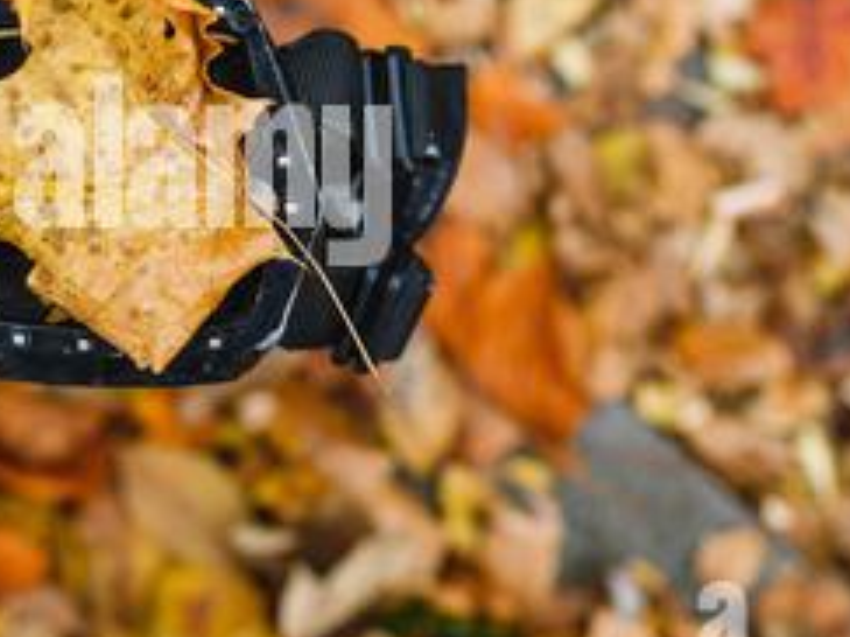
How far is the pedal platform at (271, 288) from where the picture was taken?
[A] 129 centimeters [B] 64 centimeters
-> B
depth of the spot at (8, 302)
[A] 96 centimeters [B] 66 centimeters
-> B
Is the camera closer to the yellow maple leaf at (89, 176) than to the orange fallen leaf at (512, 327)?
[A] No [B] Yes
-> B
